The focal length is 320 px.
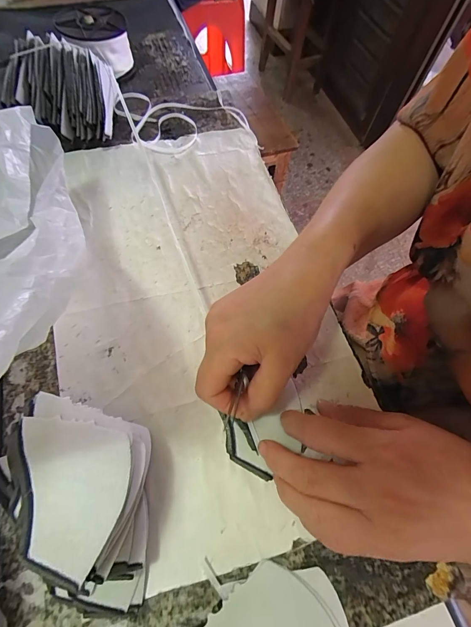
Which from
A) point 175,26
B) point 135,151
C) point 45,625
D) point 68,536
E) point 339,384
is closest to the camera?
point 68,536

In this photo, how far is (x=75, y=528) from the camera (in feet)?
0.52

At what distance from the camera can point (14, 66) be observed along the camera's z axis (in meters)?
0.34

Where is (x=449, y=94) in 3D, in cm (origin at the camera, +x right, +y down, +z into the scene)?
(16.2, -16.7, 25.5)

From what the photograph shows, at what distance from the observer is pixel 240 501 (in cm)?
23.1

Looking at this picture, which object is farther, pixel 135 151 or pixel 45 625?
pixel 135 151

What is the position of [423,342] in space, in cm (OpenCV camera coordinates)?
(18.5, 2.9, 32.6)

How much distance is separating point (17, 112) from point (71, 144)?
0.14m

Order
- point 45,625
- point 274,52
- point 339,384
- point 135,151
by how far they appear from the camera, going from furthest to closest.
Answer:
point 274,52 → point 135,151 → point 339,384 → point 45,625

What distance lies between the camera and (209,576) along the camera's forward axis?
208 millimetres

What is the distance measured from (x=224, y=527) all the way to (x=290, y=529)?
0.154 ft

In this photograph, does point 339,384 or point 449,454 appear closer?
point 449,454

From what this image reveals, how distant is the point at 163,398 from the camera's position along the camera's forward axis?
0.26 metres

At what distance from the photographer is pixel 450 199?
271mm

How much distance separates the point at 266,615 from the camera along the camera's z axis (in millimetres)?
197

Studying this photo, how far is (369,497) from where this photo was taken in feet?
0.61

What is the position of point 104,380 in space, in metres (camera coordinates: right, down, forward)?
(-0.110, 0.056, 0.263)

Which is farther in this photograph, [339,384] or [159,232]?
[159,232]

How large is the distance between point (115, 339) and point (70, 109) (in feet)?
0.89

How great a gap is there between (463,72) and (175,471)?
14.27 inches

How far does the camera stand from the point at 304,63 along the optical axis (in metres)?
1.63

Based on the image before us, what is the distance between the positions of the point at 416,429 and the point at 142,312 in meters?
0.23

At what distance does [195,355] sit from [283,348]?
9.5 cm
